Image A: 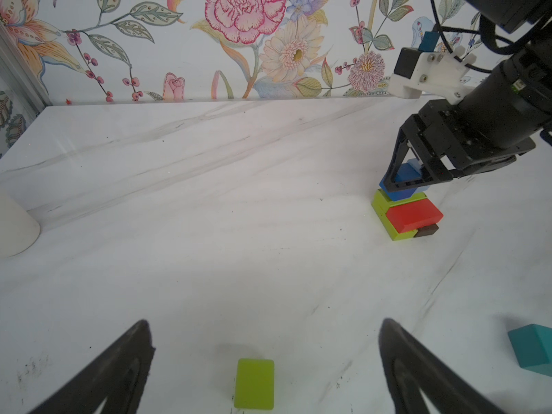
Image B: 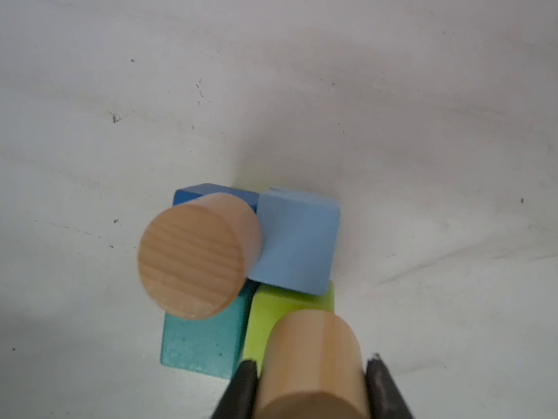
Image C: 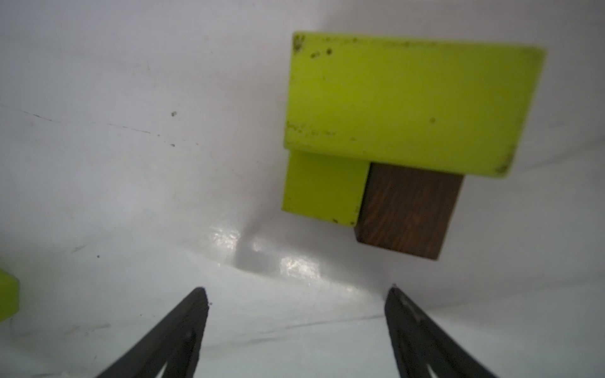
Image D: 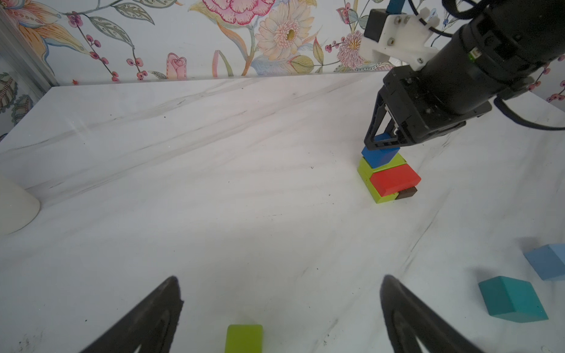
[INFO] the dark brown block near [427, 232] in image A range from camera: 31 cm
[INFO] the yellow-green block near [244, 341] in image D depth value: 17 cm
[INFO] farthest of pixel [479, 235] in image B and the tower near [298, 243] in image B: pixel [479, 235] in image B
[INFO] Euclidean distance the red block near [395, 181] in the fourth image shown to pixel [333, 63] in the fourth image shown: 40 cm
